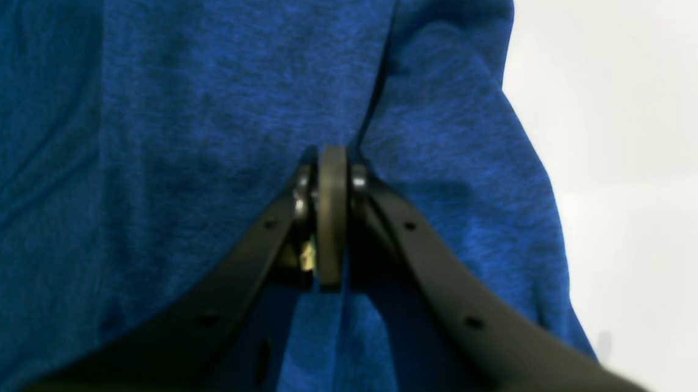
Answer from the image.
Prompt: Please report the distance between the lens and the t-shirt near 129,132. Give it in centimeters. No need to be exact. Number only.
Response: 13

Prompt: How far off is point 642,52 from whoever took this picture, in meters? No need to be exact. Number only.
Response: 0.12

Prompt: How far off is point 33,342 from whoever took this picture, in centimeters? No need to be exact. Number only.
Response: 16

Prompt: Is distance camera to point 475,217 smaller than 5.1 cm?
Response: No.

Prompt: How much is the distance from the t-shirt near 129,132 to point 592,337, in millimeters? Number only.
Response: 206

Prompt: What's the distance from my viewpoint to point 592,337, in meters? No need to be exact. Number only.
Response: 0.14

